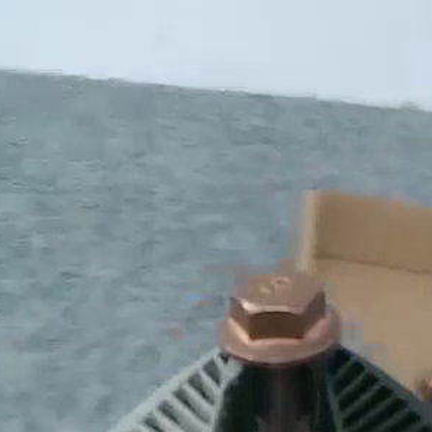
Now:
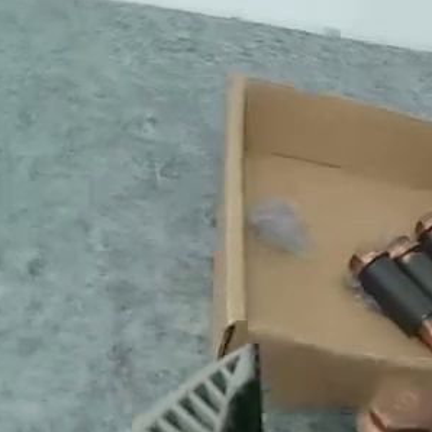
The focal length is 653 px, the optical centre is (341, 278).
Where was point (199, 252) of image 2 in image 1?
hidden
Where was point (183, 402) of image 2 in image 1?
on the gripper
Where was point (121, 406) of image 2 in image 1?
out of view
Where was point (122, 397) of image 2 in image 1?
out of view
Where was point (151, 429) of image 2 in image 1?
on the gripper
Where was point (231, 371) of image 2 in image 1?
on the gripper
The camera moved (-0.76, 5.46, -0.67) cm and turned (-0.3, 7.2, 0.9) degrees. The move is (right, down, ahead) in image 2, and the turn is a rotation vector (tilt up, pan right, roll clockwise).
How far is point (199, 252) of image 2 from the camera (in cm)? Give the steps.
In image 1: hidden, so can't triangulate
Depth ≈ 28.0 cm
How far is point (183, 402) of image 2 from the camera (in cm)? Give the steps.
In image 1: it moves with the camera, so can't triangulate
Depth ≈ 10.7 cm
